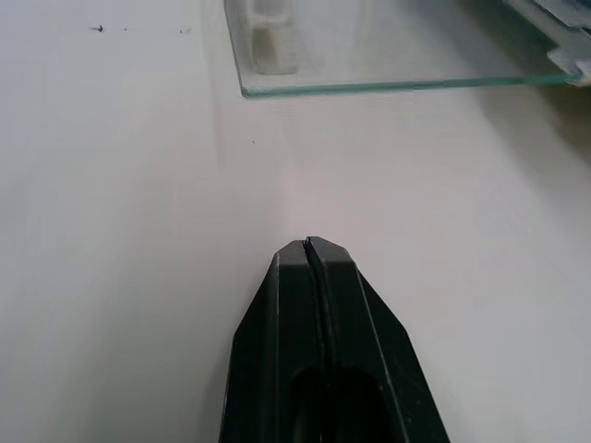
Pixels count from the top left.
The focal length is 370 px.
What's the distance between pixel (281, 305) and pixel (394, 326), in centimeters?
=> 2.1 centimeters
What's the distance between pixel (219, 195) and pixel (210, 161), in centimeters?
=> 1.5 centimeters
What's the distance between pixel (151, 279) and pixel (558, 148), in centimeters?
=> 15.2 centimeters
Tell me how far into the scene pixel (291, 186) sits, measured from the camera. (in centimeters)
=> 11.8 centimeters
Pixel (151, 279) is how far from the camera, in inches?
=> 3.8 inches
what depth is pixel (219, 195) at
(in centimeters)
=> 11.4 centimeters
